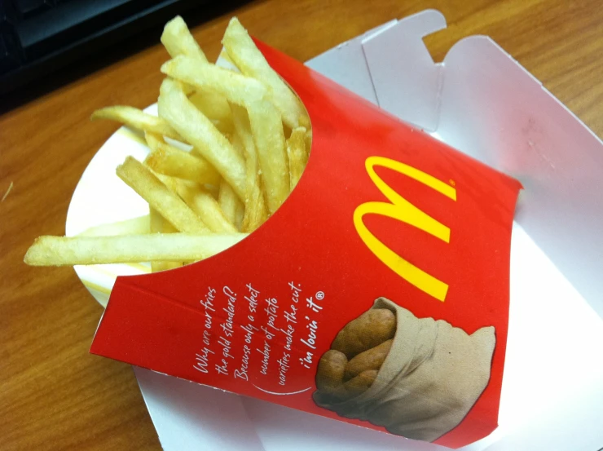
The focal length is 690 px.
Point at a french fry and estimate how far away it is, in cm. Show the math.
Position in the image: (127, 248)
Edges: (26, 253), (246, 235)
Size in the image = √((246 − 26)² + (253 − 235)²) = 221 px
Actual size ≈ 5.8 cm
Depth = focal length × actual size ÷ size in the image = 690 × 5.8 ÷ 221 = 18.1 cm
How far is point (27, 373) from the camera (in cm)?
24.5
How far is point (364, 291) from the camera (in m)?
0.20
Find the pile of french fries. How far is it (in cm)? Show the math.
Position in the image: (198, 158)
Edges: (100, 263), (271, 70)
Size in the image = √((271 − 100)² + (263 − 70)²) = 258 px
Actual size ≈ 7.6 cm
Depth = focal length × actual size ÷ size in the image = 690 × 7.6 ÷ 258 = 20.3 cm
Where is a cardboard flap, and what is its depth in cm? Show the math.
Position in the image: (407, 69)
Edges: (402, 19), (412, 123)
Size in the image = √((412 − 402)² + (123 − 19)²) = 104 px
Actual size ≈ 4.3 cm
Depth = focal length × actual size ÷ size in the image = 690 × 4.3 ÷ 104 = 28.5 cm
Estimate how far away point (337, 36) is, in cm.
31.3
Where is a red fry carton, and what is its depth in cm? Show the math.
Position in the image: (348, 284)
Edges: (94, 352), (508, 241)
Size in the image = √((508 − 94)² + (352 − 241)²) = 429 px
Actual size ≈ 12.5 cm
Depth = focal length × actual size ÷ size in the image = 690 × 12.5 ÷ 429 = 20.1 cm
